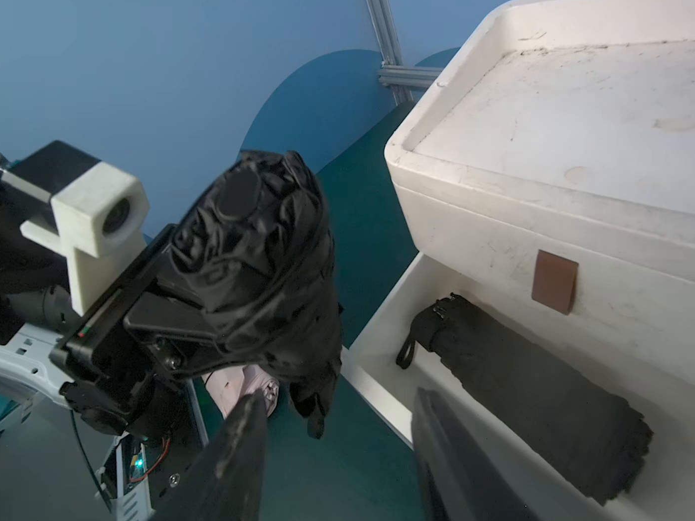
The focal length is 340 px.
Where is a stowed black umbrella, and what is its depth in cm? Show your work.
Position in the image: (526, 382)
Opposite edges: (506, 425), (554, 356)
Span in pixels = √((554 − 506)² + (425 − 356)²) = 84 px
Actual span ≈ 5.6 cm
Depth = focal length × actual span / span in pixels = 340 × 5.6 / 84 = 22.7 cm
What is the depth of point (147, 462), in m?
0.45
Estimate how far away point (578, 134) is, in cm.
21.0
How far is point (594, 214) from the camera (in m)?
0.16
